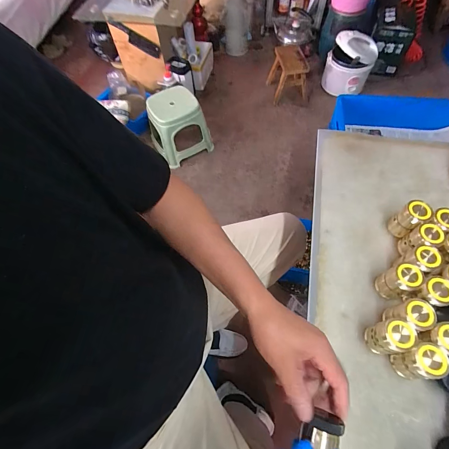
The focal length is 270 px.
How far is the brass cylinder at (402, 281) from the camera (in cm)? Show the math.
Edge pixels: (375, 289), (423, 272)
Physical span ≈ 7.3 cm
Span in pixels = √((423 - 375)² + (289 - 272)²) = 51 px
Depth = focal length × physical span / span in pixels = 270 × 7.3 / 51 = 38.6 cm
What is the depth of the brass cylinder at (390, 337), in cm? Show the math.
Edge pixels: (364, 341), (417, 332)
Physical span ≈ 6.9 cm
Span in pixels = √((417 - 364)² + (341 - 332)²) = 54 px
Depth = focal length × physical span / span in pixels = 270 × 6.9 / 54 = 34.5 cm
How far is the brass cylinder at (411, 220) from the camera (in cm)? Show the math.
Edge pixels: (388, 231), (428, 204)
Physical span ≈ 7.7 cm
Span in pixels = √((428 - 388)² + (231 - 204)²) = 48 px
Depth = focal length × physical span / span in pixels = 270 × 7.7 / 48 = 43.3 cm
